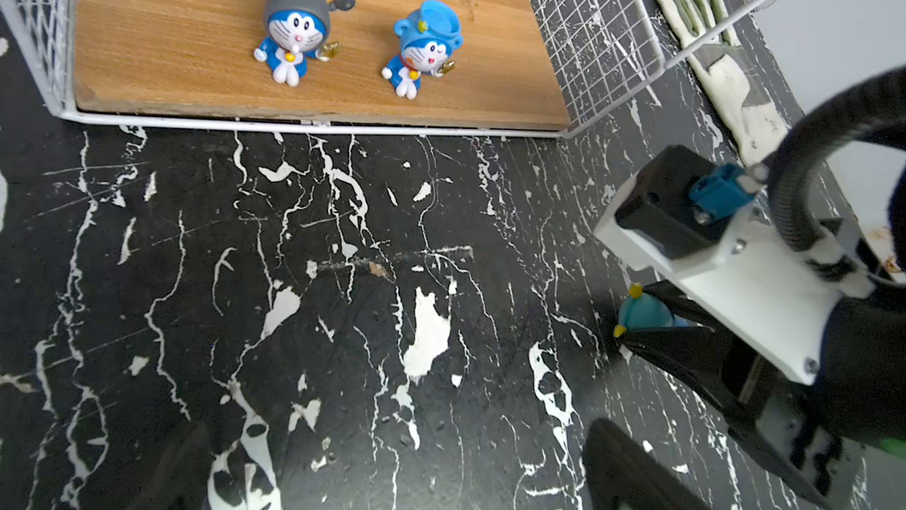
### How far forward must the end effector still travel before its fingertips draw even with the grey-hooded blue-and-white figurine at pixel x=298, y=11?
12.4 centimetres.

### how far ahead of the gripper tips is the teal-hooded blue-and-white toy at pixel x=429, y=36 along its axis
14.9 centimetres.

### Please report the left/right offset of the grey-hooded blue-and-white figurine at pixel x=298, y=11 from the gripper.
Left 4.2 centimetres.

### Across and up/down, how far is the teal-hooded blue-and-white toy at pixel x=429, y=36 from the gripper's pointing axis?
Right 1.5 centimetres, then up 7.3 centimetres.

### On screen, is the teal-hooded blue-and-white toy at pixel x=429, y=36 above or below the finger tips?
Above.

